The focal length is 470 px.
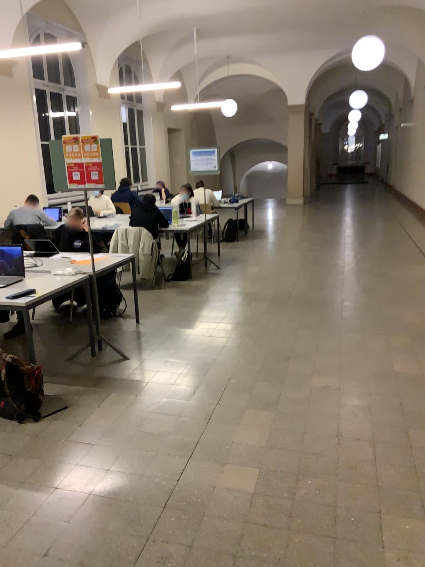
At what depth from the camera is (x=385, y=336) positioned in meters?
4.32

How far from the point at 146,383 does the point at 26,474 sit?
1176 millimetres

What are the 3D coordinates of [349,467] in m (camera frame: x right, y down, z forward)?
(0.74, 1.02, 2.52)

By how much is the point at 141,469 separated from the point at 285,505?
790 millimetres

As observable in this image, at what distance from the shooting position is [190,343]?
4.31m

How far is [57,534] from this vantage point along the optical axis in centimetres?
212

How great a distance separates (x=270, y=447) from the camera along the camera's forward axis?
2715 millimetres

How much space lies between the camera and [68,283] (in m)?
3.70

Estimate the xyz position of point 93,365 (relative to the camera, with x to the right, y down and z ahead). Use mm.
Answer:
(-985, 732, 3895)

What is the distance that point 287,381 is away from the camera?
3.52 meters

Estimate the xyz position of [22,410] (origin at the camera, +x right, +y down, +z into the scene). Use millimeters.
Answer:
(-1252, 875, 3098)

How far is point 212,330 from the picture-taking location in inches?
181

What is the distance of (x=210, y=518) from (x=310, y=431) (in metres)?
0.92

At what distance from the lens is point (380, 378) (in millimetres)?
3516

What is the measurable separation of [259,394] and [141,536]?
1.44 m

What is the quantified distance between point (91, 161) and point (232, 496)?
2.72 m

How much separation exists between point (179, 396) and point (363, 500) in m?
1.46

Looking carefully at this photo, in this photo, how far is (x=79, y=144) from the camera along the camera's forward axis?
376 centimetres

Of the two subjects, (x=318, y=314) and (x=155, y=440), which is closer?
(x=155, y=440)
